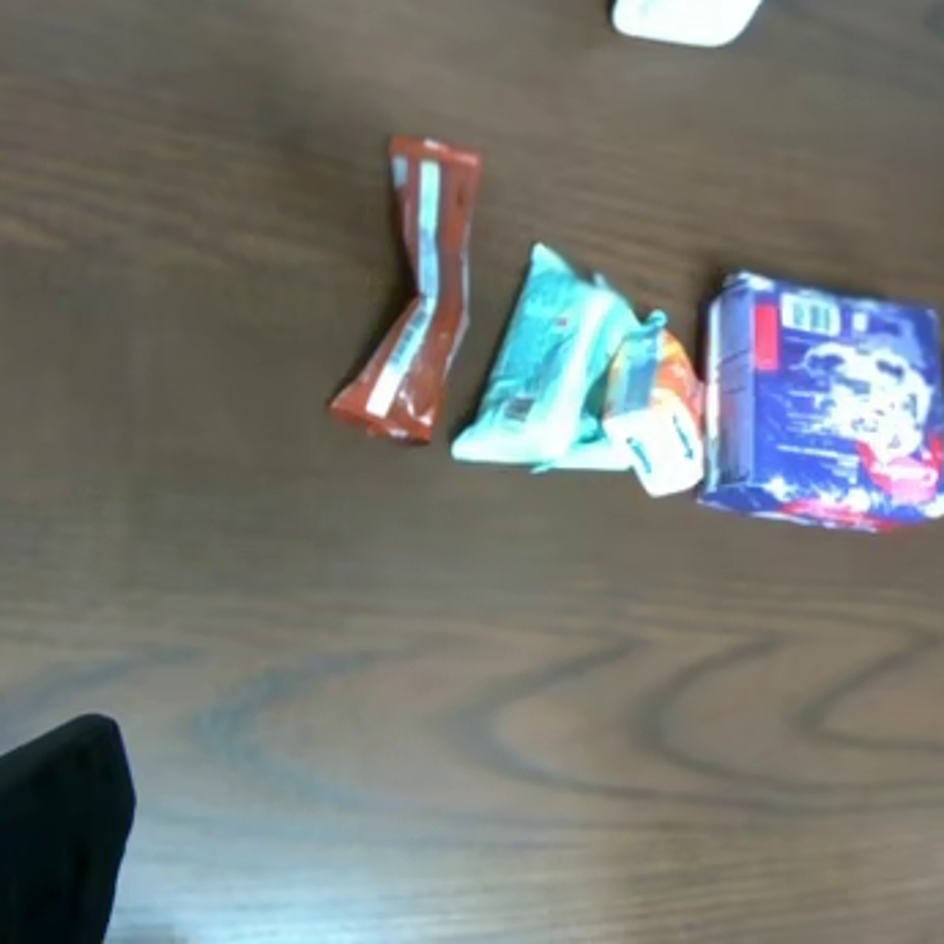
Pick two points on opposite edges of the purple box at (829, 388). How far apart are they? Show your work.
True size ≈ 12.3 cm
Edge pixels: (825, 523), (833, 293)
Size in pixels = √((833 − 825)² + (523 − 293)²) = 230 px
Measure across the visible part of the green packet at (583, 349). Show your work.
True size ≈ 10.1 cm
Edge pixels: (536, 465), (609, 288)
Size in pixels = √((609 − 536)² + (465 − 288)²) = 191 px
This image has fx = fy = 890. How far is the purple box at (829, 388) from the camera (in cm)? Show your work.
Depth = focal length × true size / size in pixels = 890 × 12.3 / 230 = 47.6 cm
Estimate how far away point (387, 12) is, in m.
0.491
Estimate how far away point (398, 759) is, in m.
0.408
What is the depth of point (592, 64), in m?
0.530
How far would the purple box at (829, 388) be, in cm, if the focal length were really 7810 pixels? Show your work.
Depth = focal length × true size / size in pixels = 7810 × 12.3 / 230 = 417.7 cm
